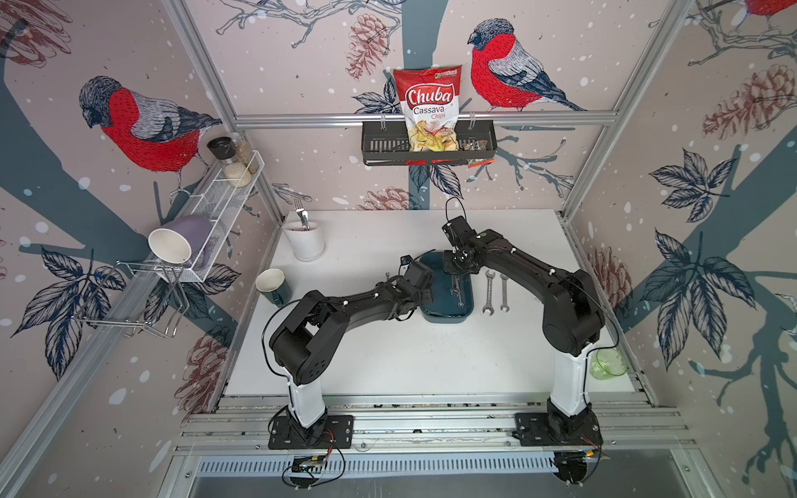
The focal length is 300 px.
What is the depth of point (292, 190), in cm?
119.5
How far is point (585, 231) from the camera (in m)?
1.154
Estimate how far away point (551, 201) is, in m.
1.237
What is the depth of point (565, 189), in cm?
121.5
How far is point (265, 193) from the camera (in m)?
1.150
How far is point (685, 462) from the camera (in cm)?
70.7
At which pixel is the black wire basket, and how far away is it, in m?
(384, 142), 0.961 m
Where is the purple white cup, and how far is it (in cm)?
(176, 242), 62.0 cm
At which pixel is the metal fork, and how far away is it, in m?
(302, 213), 1.077 m
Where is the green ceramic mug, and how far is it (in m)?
(270, 281), 0.950 m
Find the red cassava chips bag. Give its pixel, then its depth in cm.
(429, 97), 81.5 cm
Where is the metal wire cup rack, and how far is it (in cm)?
(150, 298), 67.5 cm
